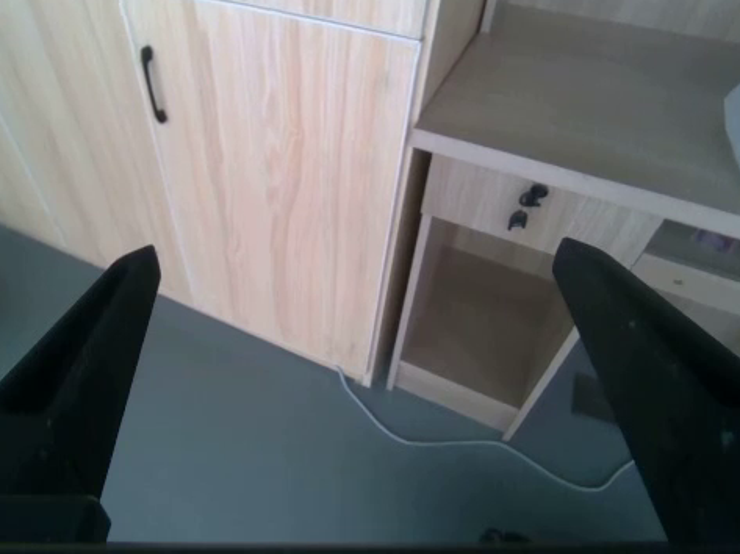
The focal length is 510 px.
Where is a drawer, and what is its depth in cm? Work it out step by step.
Pixel: (474, 193)
Endpoints: (427, 184), (644, 246)
Apparent size = √((644 − 427)² + (246 − 184)²) = 226 px
Actual size ≈ 28.5 cm
Depth = focal length × actual size / apparent size = 510 × 28.5 / 226 = 64.3 cm
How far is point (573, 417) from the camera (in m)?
1.126
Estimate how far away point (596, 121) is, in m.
0.677
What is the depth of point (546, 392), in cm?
116.2
